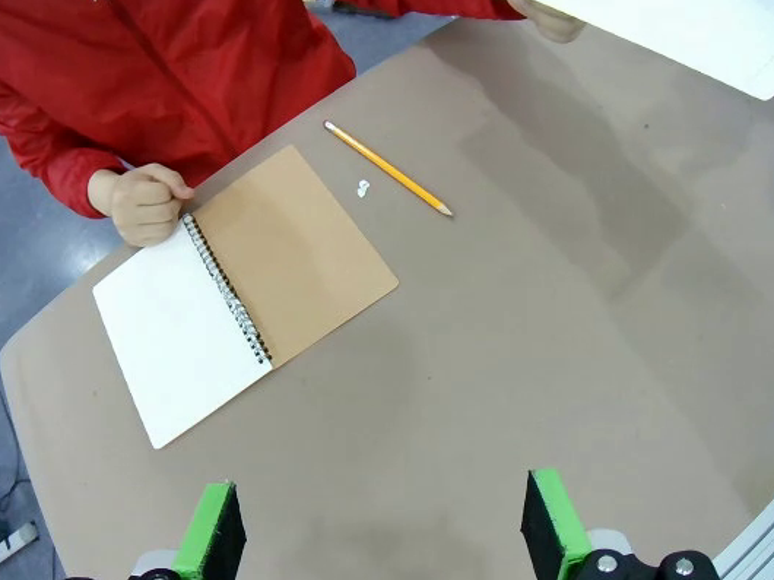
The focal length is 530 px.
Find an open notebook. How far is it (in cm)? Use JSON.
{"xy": [238, 290], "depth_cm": 51.1}
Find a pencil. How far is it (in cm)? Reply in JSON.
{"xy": [389, 171], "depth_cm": 50.1}
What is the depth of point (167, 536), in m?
0.450
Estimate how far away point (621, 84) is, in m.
0.468
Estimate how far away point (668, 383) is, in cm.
37.3
